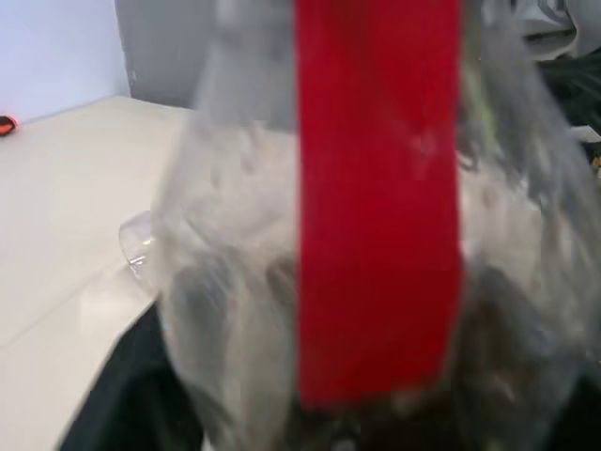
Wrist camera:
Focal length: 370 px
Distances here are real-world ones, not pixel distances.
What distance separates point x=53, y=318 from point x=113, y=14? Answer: 76 centimeters
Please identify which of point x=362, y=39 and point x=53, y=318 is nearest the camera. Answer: point x=362, y=39
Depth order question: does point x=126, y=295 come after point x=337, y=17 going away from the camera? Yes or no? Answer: yes
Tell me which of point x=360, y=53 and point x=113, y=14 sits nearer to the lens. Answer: point x=360, y=53
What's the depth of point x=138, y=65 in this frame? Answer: 81 centimeters
